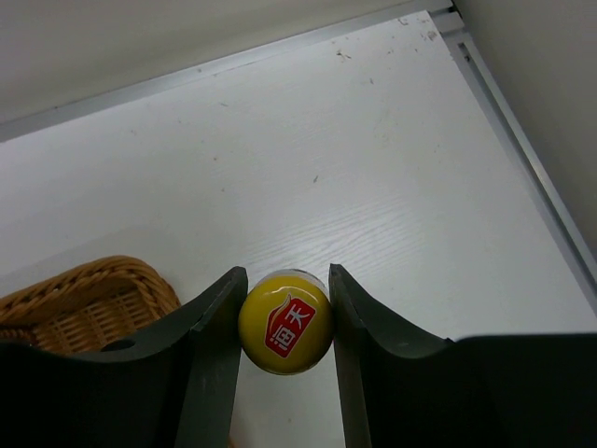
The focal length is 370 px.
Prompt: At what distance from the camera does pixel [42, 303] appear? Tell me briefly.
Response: Somewhere near 25.2 cm.

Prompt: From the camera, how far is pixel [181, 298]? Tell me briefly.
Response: 31.2 cm.

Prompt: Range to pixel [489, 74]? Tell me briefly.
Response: Roughly 39.6 cm from the viewpoint.

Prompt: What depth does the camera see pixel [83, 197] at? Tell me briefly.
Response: Around 32.9 cm.

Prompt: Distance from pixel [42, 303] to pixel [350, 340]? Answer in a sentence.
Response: It's about 25.6 cm.

